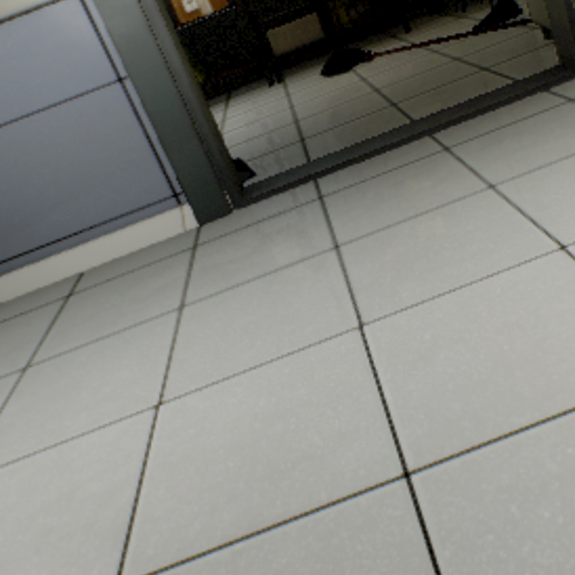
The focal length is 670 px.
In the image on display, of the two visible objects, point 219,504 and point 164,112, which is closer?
point 219,504

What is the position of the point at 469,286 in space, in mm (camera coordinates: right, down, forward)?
(422, -9, 1525)

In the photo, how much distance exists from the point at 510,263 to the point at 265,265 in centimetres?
82

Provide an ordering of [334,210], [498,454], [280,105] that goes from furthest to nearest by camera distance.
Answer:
[280,105]
[334,210]
[498,454]

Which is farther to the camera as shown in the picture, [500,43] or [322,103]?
[322,103]

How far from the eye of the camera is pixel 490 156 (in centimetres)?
218

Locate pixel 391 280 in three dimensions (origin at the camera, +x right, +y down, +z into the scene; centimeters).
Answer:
(27, -3, 170)

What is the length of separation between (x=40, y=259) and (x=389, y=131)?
1525 mm

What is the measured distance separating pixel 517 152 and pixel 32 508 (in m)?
1.67

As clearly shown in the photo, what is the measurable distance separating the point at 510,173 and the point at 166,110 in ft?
4.28

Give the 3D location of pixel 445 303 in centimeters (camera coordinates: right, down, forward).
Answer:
(36, 3, 150)

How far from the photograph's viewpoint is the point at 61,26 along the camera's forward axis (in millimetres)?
2414

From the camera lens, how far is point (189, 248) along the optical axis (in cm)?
253

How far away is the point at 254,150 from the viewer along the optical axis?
11.7 ft

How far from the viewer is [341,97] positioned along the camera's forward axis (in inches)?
156

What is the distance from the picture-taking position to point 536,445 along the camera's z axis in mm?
1049

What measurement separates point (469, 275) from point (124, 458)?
0.86 m

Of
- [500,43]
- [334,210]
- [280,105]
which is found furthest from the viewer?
[280,105]

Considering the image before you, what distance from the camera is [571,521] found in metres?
0.92

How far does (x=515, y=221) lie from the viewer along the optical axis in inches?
67.2

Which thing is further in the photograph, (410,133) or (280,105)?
(280,105)

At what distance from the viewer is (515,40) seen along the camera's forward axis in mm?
3565

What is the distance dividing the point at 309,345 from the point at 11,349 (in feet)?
3.96
